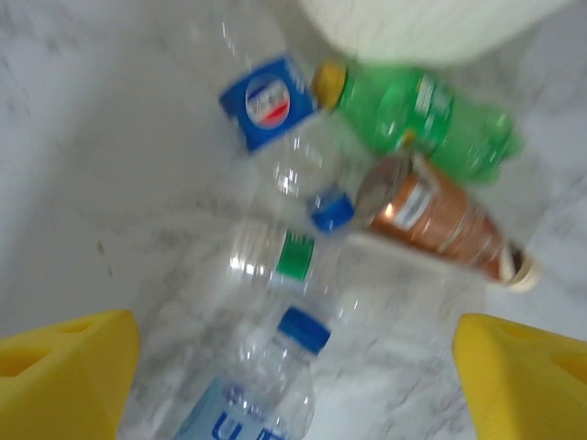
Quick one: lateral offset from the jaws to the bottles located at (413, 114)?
right by 8 cm

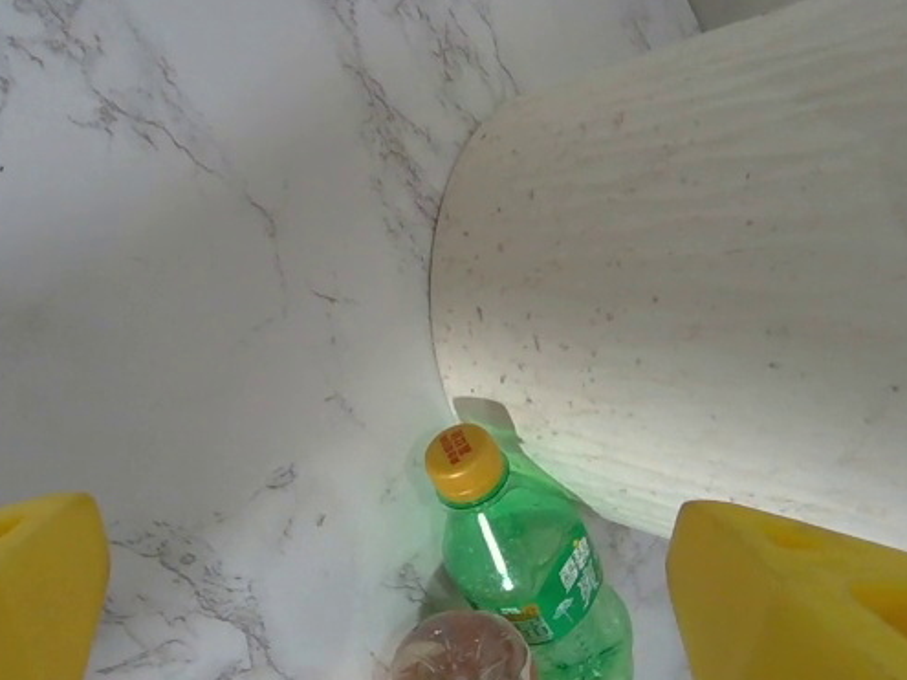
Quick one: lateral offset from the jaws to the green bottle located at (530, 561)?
right by 6 cm

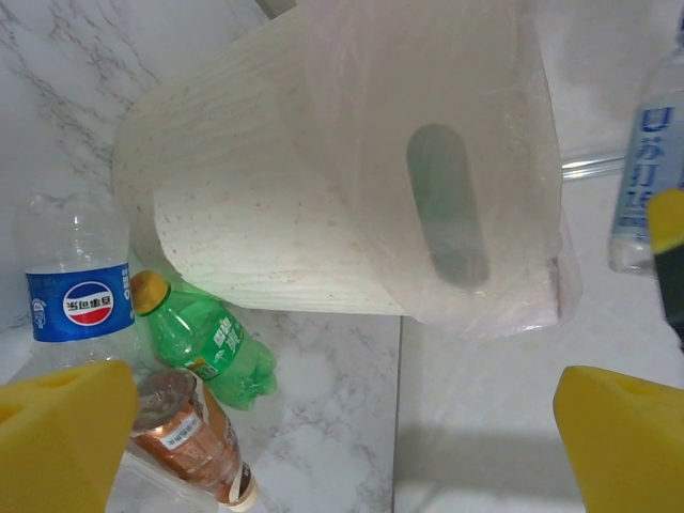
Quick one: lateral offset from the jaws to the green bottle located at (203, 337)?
left by 11 cm

